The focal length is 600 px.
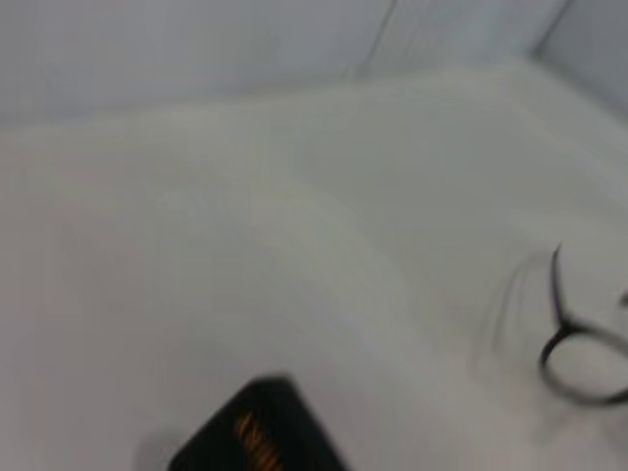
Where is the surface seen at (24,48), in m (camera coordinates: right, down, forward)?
(-0.177, -0.119, 0.378)

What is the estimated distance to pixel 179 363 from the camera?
0.33 m

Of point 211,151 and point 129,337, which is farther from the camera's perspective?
point 211,151

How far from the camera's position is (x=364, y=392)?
355 mm

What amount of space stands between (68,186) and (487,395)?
11.85 inches

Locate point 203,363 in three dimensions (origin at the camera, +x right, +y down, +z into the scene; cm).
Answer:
(-5.7, 7.0, 33.2)

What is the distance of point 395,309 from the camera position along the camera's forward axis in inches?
16.20

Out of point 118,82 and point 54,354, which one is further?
point 118,82

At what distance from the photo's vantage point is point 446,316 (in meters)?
0.42

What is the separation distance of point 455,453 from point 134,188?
26.5cm

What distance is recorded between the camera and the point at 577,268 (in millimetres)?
519

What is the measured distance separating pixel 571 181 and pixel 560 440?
1.097 ft

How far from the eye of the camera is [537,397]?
398mm

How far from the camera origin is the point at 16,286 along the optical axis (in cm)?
32.7

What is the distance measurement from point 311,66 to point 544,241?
10.48 inches

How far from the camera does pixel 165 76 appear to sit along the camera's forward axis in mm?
465

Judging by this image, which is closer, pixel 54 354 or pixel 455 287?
pixel 54 354

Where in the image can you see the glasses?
(581,362)
